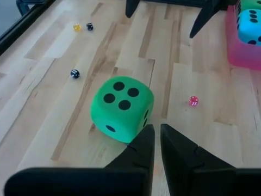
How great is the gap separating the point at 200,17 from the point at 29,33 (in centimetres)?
46.2

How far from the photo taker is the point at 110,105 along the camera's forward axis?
25.1 centimetres

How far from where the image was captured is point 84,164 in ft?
0.92

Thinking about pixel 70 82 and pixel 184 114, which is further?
pixel 70 82

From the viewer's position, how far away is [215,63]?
0.41 metres

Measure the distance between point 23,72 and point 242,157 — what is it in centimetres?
46.6

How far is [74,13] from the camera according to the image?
54.4cm

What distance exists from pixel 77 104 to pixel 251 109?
13.45 inches

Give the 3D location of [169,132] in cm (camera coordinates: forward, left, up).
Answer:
(8.9, -2.0, -1.8)

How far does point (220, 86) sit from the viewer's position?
367 mm

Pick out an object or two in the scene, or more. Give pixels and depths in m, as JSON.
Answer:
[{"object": "die", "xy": [121, 108], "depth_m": 0.248}]

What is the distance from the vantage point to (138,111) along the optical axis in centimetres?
24.7

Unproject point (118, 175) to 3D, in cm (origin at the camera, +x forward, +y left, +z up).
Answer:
(3.4, 0.2, -1.5)

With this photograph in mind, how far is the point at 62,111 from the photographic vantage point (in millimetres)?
339

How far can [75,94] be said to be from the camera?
1.191 feet

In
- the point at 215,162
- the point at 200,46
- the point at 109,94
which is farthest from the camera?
the point at 200,46

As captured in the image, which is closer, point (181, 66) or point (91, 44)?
point (181, 66)

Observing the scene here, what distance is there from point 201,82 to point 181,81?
0.04m
